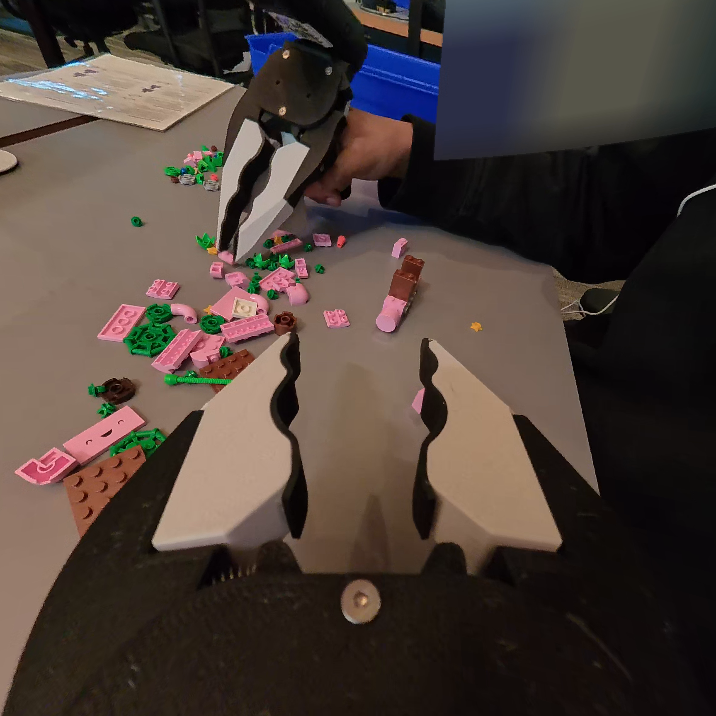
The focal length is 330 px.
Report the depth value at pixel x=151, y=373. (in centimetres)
20.6
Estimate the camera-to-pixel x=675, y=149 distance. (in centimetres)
27.3
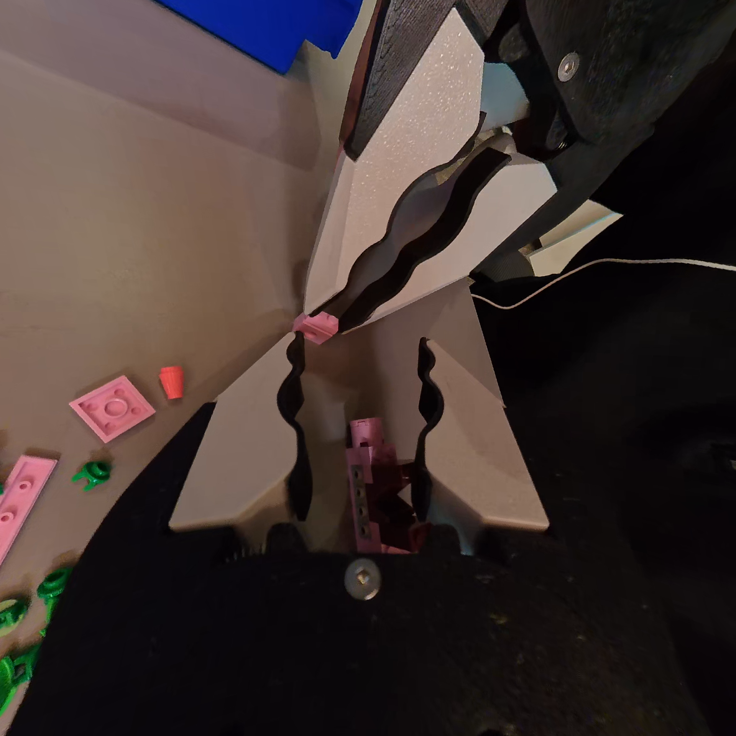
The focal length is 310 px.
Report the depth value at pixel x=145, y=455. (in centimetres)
10.6
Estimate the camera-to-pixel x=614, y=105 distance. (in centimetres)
9.4
